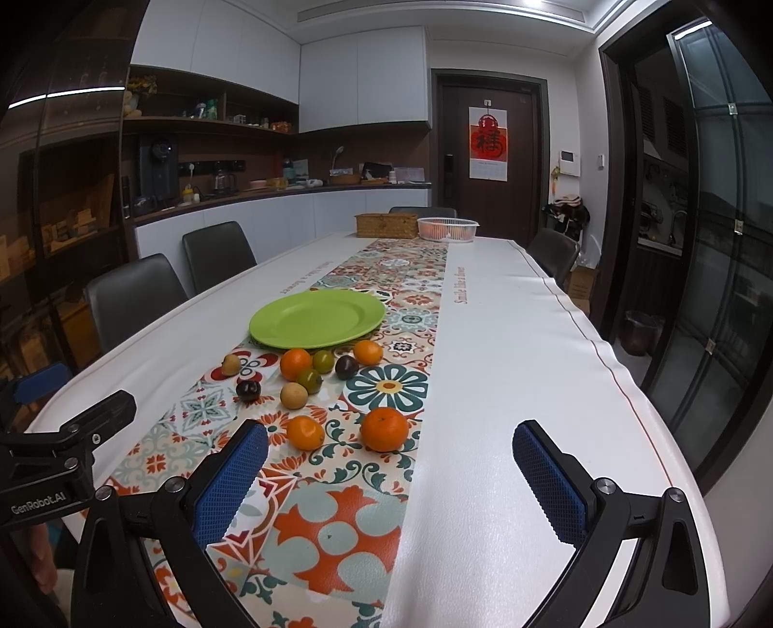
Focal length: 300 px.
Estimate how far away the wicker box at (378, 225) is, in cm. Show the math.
Actual size ≈ 25.7 cm
Edge pixels: (356, 225), (417, 225)
Size in pixels = 417 − 356 = 61 px
Depth = focal length × actual size / size in pixels = 300 × 25.7 / 61 = 126.4 cm
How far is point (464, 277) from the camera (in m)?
0.694
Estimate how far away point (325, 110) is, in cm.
175.6
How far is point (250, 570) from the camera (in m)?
0.136
